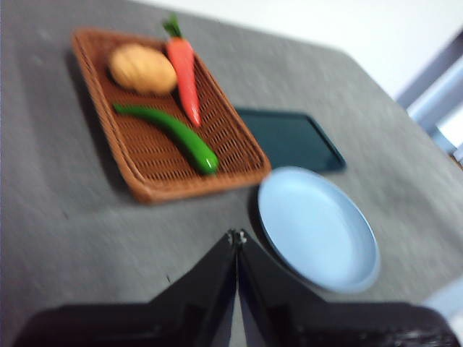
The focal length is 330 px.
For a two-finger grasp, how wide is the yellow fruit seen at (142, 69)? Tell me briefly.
About 3.7 in, judging by the image.

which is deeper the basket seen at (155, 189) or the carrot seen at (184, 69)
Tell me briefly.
My answer is the carrot.

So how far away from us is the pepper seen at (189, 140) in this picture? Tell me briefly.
It's roughly 16.7 in from the lens.

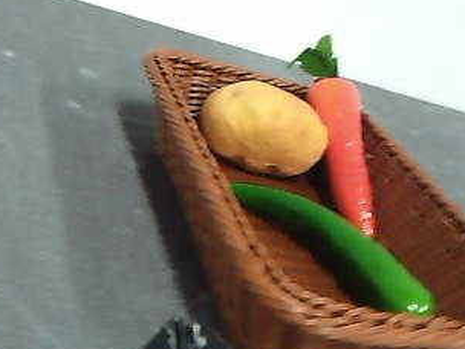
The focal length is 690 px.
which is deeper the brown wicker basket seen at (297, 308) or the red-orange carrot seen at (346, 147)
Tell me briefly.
My answer is the red-orange carrot.

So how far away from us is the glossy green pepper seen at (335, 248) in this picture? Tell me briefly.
It's roughly 16.1 in from the lens.

